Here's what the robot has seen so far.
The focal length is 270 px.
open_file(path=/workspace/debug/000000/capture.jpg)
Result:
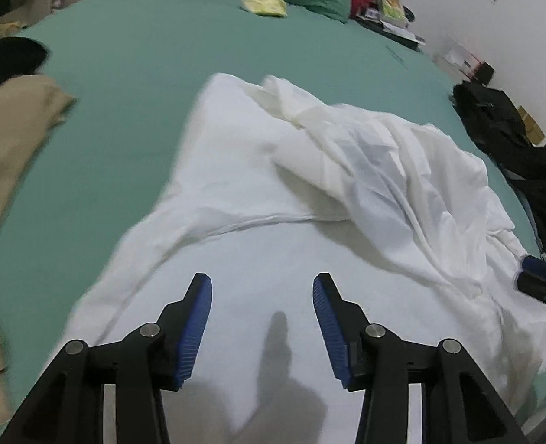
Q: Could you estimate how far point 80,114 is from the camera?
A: 201 millimetres.
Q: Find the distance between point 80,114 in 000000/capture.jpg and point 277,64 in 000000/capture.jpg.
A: 291 millimetres.
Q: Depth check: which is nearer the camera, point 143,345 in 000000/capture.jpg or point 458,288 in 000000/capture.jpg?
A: Point 143,345 in 000000/capture.jpg.
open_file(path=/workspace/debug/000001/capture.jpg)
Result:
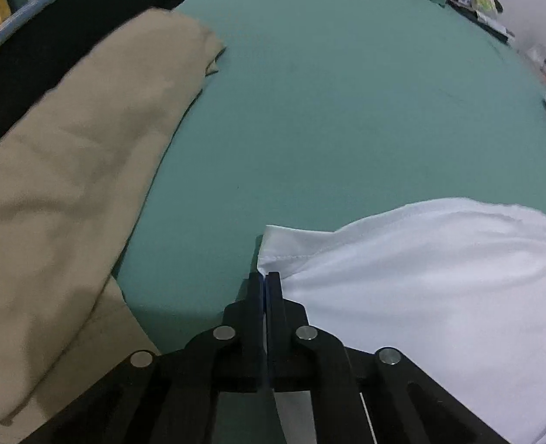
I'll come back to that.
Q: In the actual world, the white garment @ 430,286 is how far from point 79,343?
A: 182 millimetres.
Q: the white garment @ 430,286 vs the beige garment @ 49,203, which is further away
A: The white garment.
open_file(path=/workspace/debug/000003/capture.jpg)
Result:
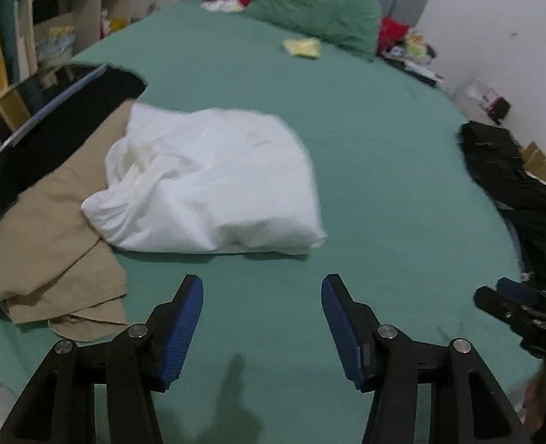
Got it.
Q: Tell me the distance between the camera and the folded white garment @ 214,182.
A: 256 millimetres.
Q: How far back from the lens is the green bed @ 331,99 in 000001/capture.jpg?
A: 189 millimetres.
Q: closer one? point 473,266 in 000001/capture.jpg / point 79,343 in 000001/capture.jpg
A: Point 79,343 in 000001/capture.jpg.
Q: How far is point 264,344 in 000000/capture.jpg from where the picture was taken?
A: 138 millimetres.
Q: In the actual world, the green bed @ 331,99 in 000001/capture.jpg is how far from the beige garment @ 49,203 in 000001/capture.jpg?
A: 197 millimetres.
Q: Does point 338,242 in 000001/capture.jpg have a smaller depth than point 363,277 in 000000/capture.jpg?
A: Yes.
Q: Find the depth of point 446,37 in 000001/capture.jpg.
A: 363 millimetres.
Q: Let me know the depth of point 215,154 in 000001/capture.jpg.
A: 152 millimetres.
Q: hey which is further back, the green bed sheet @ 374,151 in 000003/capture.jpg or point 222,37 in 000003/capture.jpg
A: Point 222,37 in 000003/capture.jpg.
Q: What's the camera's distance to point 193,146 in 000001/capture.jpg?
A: 151 millimetres.
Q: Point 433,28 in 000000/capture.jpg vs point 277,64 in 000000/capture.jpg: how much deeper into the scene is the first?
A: 1018 millimetres.
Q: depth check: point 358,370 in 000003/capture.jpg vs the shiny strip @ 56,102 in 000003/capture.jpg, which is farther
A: The shiny strip @ 56,102 in 000003/capture.jpg.
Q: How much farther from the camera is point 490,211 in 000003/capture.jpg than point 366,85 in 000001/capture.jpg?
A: 314 millimetres.
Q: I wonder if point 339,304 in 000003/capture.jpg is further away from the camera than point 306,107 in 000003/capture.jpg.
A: No.
